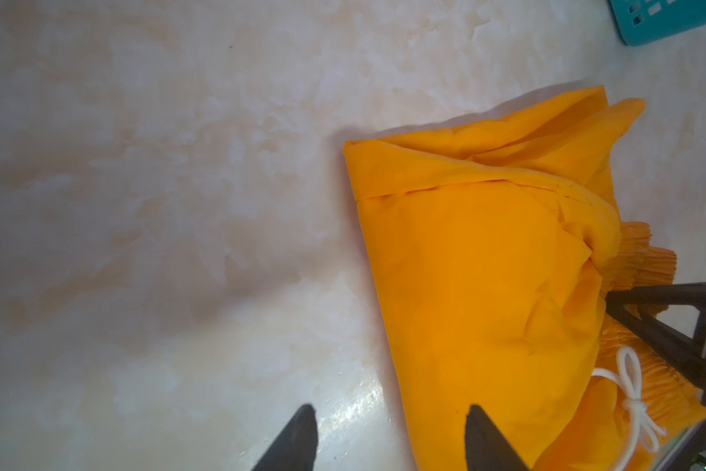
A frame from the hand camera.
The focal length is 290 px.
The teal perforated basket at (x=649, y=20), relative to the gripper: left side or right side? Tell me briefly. Pretty sure it's right.
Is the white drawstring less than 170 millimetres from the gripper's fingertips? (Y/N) N.
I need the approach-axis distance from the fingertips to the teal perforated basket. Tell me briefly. Approx. 246 millimetres.
